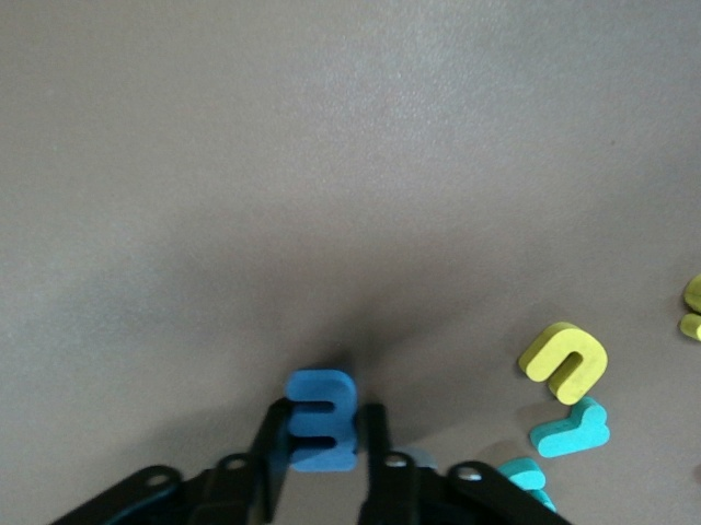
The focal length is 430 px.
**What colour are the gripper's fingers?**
black

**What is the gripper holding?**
It is holding a blue piece shaped like a letter or number.

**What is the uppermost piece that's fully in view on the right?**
a yellow n-shaped piece

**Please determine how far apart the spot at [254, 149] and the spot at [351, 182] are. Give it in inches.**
From the spot at [254, 149] to the spot at [351, 182] it is 1.3 in.

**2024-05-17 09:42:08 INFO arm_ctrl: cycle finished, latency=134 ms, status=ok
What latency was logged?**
134 ms

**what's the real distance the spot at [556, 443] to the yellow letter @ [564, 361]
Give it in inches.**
The 3D distance between the spot at [556, 443] and the yellow letter @ [564, 361] comes to 1.2 in.

